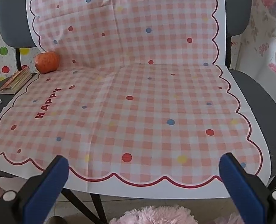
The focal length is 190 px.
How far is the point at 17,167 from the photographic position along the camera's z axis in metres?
0.273

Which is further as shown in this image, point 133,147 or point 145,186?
point 133,147

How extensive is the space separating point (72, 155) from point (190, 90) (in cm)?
28.0

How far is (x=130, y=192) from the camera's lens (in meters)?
0.259

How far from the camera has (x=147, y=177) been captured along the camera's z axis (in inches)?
10.33

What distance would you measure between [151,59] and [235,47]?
1.625 feet

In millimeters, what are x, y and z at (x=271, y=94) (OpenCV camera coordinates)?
(517, -66, 591)

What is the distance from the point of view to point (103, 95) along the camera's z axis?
0.390 metres

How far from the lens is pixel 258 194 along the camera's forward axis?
0.065m

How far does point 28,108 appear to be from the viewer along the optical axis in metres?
0.388

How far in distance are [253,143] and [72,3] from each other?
53.9 centimetres

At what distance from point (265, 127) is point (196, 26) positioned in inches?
12.50

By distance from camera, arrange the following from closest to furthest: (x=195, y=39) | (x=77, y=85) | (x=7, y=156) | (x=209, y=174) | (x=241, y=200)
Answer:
(x=241, y=200) → (x=209, y=174) → (x=7, y=156) → (x=77, y=85) → (x=195, y=39)

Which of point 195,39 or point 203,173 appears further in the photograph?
point 195,39

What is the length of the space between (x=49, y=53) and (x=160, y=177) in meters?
0.486

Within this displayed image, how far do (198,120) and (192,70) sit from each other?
201 mm

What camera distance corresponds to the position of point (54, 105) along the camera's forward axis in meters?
0.378

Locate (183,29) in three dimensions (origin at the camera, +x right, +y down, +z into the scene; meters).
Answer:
(0.123, -0.225, 0.462)

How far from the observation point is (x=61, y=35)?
1.607 ft

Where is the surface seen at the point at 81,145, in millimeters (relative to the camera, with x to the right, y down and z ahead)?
(-93, 55, 297)

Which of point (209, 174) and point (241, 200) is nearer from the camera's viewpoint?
point (241, 200)

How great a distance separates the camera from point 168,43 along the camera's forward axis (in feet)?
1.610

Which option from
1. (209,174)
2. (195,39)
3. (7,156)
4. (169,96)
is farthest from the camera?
(195,39)
